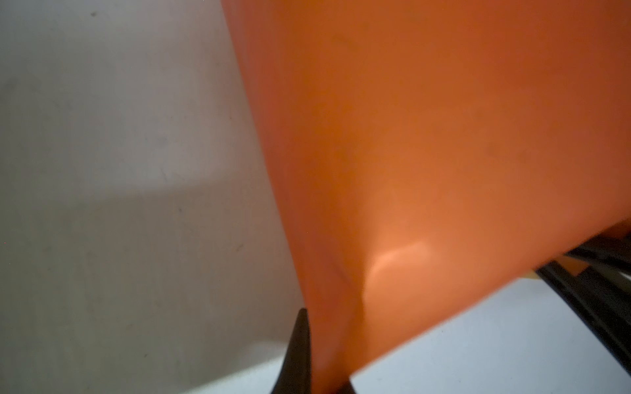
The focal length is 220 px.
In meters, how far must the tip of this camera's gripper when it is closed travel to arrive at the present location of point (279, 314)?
0.03

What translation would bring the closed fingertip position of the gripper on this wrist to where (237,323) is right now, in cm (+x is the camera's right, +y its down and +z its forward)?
(-3.6, 0.6, 1.1)

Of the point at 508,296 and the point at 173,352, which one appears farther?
the point at 508,296

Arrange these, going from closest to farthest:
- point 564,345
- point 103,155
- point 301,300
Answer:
point 103,155, point 301,300, point 564,345

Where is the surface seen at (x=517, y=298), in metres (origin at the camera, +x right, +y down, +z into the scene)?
(0.144, 0.068, 0.156)

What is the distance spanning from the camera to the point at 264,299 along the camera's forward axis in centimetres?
10.9

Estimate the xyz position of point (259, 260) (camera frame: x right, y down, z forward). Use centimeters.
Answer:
(-2.7, 2.9, 10.7)

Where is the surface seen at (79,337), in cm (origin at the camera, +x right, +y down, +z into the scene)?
(-9.4, 5.2, 8.7)

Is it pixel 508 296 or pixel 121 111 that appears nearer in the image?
pixel 121 111

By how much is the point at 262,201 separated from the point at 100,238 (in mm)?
65

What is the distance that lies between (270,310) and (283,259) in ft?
0.08

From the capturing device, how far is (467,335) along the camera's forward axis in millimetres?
144

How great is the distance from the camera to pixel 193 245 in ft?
0.32

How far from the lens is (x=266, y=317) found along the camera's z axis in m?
0.11

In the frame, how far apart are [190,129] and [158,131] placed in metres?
0.01

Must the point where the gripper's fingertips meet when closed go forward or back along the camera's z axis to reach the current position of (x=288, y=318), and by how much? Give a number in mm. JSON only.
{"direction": "forward", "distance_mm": 19}

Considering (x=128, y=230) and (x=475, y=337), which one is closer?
(x=128, y=230)

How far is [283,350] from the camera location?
113 millimetres

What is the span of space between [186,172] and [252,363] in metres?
0.09

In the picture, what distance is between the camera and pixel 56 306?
0.278 ft

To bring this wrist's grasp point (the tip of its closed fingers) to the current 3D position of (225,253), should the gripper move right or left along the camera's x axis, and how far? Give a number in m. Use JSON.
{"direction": "left", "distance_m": 0.040}

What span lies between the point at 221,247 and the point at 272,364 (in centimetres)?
6.3

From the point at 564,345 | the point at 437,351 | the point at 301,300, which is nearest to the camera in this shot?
the point at 301,300

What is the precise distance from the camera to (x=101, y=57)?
3.40 inches

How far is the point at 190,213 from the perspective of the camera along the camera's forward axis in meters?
0.10

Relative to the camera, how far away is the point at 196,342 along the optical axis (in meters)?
0.10

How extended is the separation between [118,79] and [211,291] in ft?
0.30
